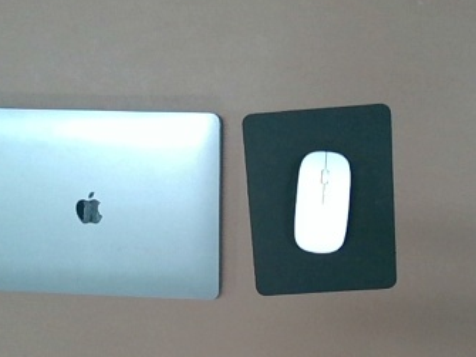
Input: Where would the white mouse at <324, 175> land, bottom or top, once the image is given a quarter-turn clockwise?
Output: bottom
Input: To make space for a caption beside the silver laptop at <84, 201>, away from the white mouse at <324, 175>, should the image be padded on the right or left edge?
Output: left
